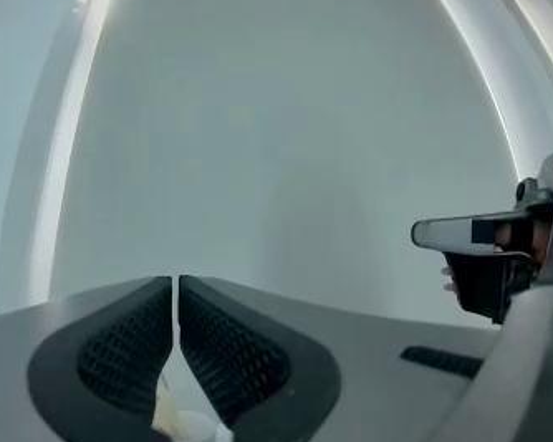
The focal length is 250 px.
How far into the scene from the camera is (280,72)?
2.240ft

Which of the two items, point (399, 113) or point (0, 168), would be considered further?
point (399, 113)

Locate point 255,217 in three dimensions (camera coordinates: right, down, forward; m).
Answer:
(-0.048, -0.007, 0.612)

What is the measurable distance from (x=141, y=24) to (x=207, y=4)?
0.845 feet

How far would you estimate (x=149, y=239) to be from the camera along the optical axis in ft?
1.78

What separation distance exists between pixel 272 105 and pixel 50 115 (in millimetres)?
608

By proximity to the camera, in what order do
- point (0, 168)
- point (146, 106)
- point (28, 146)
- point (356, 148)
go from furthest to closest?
point (356, 148)
point (146, 106)
point (28, 146)
point (0, 168)

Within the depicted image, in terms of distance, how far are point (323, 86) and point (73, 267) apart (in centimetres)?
85.1

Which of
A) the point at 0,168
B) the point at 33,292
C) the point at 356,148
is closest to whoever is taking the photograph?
the point at 0,168

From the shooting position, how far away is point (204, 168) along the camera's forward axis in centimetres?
59.3

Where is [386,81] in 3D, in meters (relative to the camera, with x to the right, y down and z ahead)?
(0.391, -0.422, 0.778)

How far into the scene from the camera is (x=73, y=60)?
461 millimetres

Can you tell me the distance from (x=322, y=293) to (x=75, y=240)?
60.8 cm

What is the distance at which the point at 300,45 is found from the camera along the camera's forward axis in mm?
718

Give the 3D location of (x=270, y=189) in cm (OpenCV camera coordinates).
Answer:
(-1.2, -7.6, 63.0)

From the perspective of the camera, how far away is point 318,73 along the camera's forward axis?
0.71 meters

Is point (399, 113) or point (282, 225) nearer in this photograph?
point (282, 225)

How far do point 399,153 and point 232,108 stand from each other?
501 mm

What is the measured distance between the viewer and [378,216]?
0.70m

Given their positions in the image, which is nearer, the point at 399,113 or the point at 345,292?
the point at 345,292

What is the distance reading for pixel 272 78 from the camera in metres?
0.67

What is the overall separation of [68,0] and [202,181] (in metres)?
0.72

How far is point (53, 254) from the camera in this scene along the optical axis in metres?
0.47
